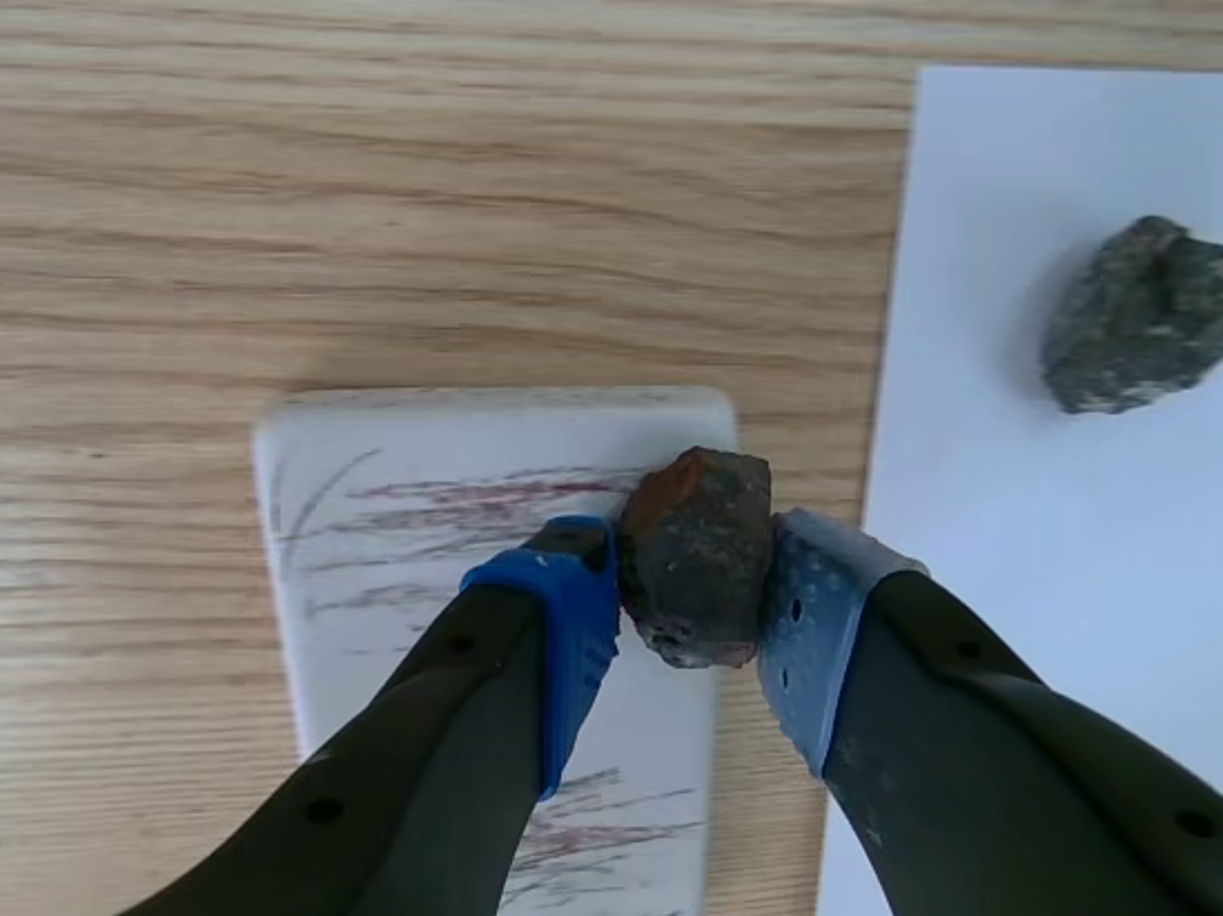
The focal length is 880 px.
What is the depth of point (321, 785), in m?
0.082
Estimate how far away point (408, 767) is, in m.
0.084
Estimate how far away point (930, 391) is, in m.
0.127
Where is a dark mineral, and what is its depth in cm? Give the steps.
Location: (1159, 310)
Edges: (1089, 265), (1200, 381)
Span in the image = sqrt((1200 - 1089)**2 + (381 - 265)**2) = 161 px
Real span ~ 2.0 cm
Depth = focal length * real span / span in the image = 880 * 2.0 / 161 = 10.9 cm
